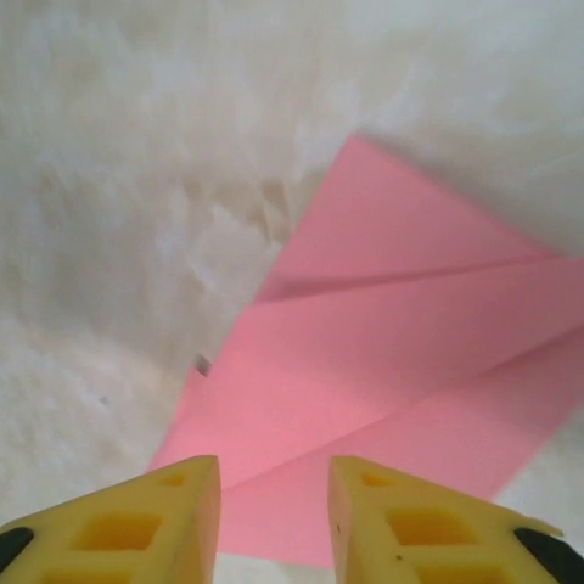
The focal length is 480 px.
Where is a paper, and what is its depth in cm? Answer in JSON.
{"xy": [414, 337], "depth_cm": 13.8}
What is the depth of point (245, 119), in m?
0.168
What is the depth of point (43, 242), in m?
0.232
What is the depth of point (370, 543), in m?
0.060
